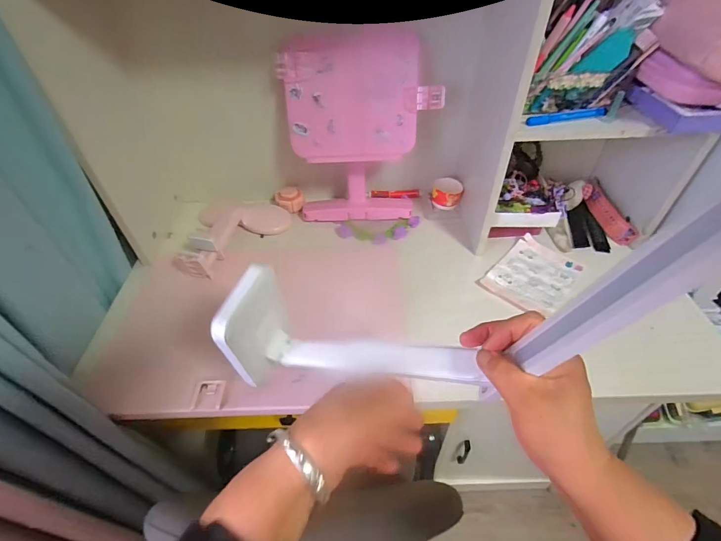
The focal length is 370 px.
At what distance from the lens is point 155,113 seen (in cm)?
77.6

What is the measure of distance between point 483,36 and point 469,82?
0.074 meters

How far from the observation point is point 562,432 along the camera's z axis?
23.9cm

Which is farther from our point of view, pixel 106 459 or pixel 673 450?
pixel 673 450

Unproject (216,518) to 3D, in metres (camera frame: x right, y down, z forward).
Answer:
(-0.090, 0.155, 0.233)

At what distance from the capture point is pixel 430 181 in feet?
2.688

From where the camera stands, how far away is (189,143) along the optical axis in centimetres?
83.0

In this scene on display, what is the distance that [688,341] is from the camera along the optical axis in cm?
61.2

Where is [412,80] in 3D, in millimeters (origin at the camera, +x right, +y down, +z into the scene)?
(87, -318, 623)

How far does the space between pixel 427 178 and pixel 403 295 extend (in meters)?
0.283

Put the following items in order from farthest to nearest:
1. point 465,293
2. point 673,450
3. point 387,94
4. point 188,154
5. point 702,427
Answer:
point 673,450
point 702,427
point 188,154
point 465,293
point 387,94

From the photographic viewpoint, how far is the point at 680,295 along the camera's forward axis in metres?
0.643

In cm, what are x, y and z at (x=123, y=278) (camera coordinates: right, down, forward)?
(-44.3, 1.4, 69.8)

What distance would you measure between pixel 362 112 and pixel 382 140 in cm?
5.7

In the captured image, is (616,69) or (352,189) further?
(352,189)

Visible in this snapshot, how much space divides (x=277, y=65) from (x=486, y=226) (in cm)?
45.4

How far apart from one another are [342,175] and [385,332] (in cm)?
36.5

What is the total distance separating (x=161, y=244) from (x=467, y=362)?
0.662 m

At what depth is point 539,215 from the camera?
0.666 m

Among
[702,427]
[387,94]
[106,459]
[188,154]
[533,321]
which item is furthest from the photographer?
[702,427]

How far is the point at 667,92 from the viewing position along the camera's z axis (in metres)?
0.522

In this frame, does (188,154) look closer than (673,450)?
Yes

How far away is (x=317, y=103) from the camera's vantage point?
2.144 ft
